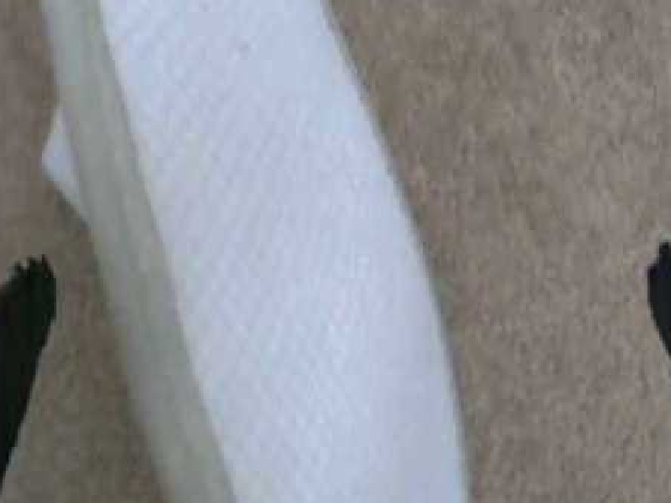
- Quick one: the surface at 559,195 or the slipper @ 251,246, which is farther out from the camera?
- the surface at 559,195
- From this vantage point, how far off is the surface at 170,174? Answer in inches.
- 5.2 inches
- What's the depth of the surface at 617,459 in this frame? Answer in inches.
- 8.7 inches
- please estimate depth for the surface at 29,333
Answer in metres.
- 0.113 metres
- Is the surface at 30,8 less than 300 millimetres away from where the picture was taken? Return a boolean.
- true
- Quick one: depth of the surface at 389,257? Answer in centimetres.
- 18.2 centimetres
